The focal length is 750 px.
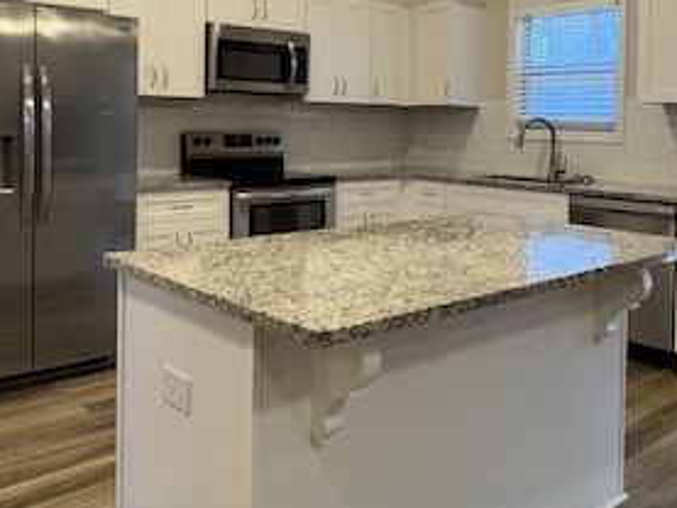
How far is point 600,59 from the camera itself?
4.90 m

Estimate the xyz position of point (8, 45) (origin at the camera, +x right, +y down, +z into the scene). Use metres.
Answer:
(-1.55, -0.99, 3.43)

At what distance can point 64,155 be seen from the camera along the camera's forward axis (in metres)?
3.71

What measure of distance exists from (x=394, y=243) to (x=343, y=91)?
3242 mm

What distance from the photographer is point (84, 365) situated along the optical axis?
13.2 feet

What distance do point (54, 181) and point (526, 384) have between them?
98.4 inches

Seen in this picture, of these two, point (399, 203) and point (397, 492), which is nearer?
point (397, 492)

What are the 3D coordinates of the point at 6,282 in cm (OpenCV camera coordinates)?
(-158, 11, 364)

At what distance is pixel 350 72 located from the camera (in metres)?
5.41

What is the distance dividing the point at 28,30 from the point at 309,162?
2.54 metres

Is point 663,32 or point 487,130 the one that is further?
point 487,130

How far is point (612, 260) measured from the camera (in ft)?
7.06

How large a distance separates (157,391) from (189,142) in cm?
311

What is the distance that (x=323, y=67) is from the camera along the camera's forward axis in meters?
5.24

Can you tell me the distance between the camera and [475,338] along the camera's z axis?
7.06 ft

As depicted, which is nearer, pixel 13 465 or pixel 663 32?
pixel 13 465

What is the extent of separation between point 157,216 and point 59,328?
0.78 metres

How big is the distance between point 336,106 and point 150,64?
1755 millimetres

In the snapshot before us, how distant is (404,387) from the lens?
6.57ft

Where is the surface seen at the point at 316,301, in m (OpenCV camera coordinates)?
(-0.05, 0.09, 1.59)

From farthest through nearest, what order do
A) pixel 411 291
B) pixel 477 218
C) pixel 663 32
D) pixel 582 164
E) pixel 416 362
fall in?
1. pixel 582 164
2. pixel 663 32
3. pixel 477 218
4. pixel 416 362
5. pixel 411 291

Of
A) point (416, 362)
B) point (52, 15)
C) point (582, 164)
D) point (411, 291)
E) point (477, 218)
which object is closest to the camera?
point (411, 291)

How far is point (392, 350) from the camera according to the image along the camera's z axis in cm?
195
